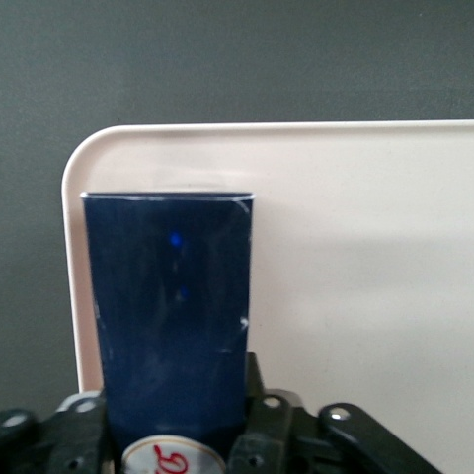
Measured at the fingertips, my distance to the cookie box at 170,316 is 7.5 centimeters.
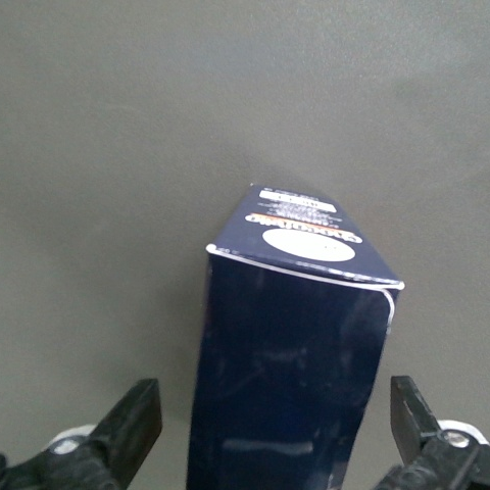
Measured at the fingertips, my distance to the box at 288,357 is 8.2 centimeters.
